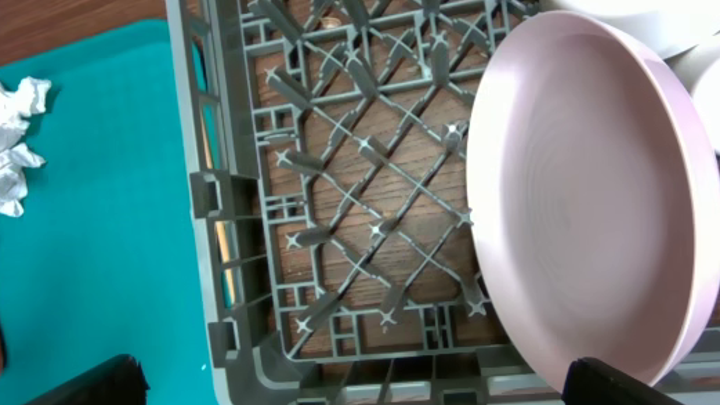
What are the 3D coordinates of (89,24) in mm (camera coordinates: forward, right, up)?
(413, -250, 165)

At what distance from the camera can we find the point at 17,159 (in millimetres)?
407

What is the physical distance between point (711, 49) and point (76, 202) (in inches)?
18.93

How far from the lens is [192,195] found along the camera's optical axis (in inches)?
11.07

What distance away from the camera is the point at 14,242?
1.381ft

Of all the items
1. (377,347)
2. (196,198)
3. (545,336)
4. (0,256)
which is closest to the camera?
(545,336)

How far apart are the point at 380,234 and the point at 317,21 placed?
0.574 ft

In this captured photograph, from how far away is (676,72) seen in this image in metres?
0.244

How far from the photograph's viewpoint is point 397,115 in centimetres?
35.4

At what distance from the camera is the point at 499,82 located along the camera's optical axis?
10.37 inches

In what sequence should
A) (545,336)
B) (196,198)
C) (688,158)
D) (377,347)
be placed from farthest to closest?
(377,347), (196,198), (545,336), (688,158)

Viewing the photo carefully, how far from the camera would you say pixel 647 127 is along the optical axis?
0.181 meters

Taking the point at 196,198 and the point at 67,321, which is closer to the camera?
the point at 196,198

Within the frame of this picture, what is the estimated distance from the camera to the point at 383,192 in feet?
1.174

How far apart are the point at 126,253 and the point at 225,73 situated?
0.193 meters

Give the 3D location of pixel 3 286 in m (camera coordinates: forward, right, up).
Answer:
(0.423, -0.345, -0.082)

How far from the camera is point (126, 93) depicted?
0.400 meters

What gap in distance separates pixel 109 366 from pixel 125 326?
0.365m

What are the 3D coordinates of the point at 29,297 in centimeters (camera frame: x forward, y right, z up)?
(41.7, -31.5, -9.1)

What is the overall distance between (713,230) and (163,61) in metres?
0.402

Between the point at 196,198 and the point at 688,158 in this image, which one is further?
the point at 196,198

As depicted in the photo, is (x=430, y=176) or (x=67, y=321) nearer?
(x=430, y=176)

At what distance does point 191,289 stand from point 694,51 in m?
0.387
